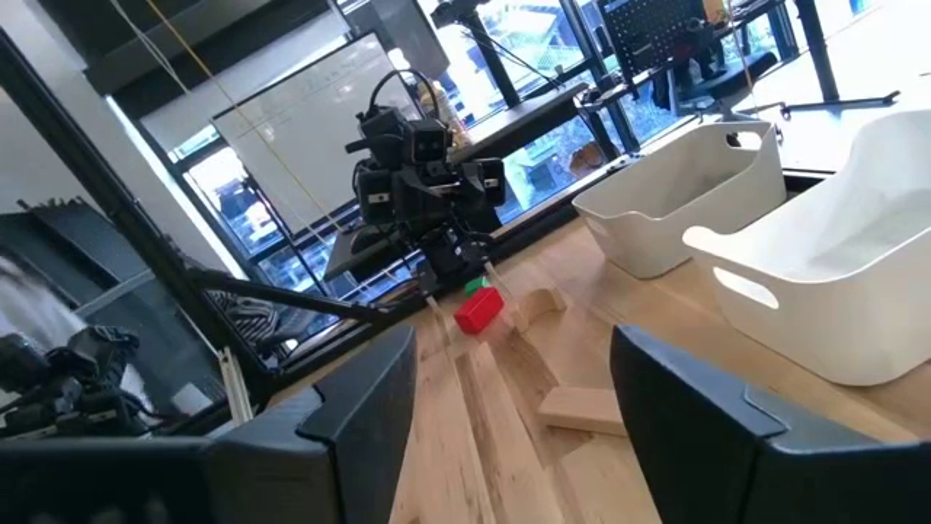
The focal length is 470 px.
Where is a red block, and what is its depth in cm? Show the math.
Pixel: (480, 310)
Edge pixels: (461, 328), (498, 291)
Size in the image = √((498 - 461)² + (328 - 291)²) = 52 px
Real size ≈ 6.7 cm
Distance = focal length · real size / size in the image = 470 · 6.7 / 52 = 60.6 cm
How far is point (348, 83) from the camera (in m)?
2.86
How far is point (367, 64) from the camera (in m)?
2.85
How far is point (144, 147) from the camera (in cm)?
307.9
